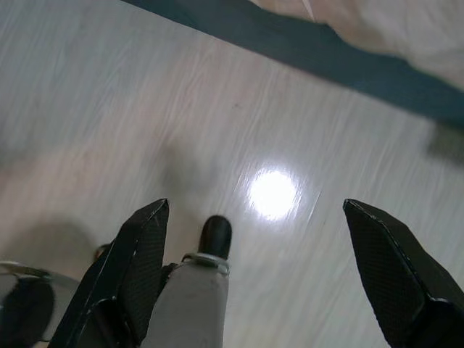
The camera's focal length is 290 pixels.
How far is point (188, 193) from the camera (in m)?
0.66
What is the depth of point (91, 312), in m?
0.06
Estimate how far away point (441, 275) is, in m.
0.07
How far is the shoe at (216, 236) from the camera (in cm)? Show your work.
True size: about 6.3 cm
Edge pixels: (202, 233), (230, 239)
Size in pixels = sqrt((230 - 202)^2 + (239 - 233)^2) = 29 px
Depth = focal length * true size / size in pixels = 290 * 6.3 / 29 = 63.0 cm
